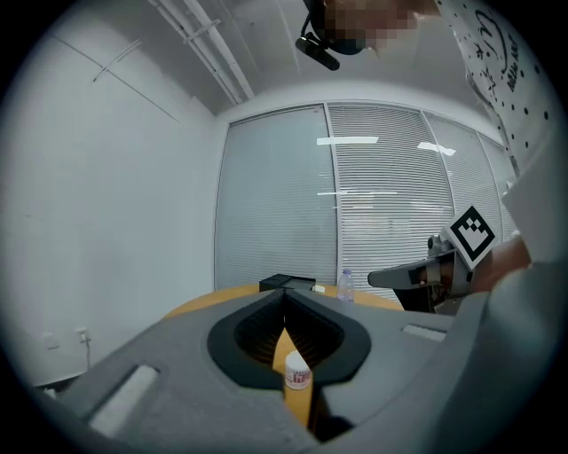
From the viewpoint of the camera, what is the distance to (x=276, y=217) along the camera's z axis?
1073mm

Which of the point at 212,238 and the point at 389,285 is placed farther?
the point at 212,238

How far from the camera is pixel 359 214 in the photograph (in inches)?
36.36

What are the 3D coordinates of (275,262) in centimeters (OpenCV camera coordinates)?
(-6.8, 29.6, 103.6)

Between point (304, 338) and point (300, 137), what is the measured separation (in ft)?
4.488

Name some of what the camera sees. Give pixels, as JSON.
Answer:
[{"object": "container", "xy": [297, 371]}]

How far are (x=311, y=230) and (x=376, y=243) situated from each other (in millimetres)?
504

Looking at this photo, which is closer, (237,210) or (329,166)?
(329,166)

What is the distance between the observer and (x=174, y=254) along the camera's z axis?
95.2cm

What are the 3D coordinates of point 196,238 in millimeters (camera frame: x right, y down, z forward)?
(-862, 130, 1175)

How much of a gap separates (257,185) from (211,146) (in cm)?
86.5

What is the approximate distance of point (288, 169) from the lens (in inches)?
43.10

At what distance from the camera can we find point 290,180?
1081 millimetres

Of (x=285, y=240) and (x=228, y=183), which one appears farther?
(x=228, y=183)

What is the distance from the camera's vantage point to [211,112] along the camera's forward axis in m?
1.354

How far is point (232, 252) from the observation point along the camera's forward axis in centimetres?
113.7

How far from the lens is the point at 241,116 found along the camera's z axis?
1290 mm

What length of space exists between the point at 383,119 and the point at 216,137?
6.023ft
